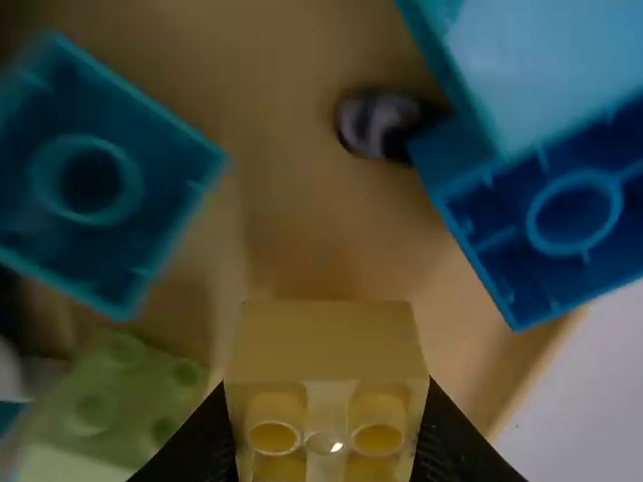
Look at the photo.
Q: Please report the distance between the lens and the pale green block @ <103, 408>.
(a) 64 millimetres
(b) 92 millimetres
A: b
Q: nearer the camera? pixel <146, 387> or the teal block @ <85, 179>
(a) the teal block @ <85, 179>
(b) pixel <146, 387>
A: a
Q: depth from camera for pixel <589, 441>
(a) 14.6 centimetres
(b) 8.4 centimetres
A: a
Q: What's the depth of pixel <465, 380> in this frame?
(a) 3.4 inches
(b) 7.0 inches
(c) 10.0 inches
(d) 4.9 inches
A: d
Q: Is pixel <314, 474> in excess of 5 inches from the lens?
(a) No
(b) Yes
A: a
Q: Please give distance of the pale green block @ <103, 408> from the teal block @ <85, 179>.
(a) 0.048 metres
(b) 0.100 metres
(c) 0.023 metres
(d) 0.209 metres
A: a
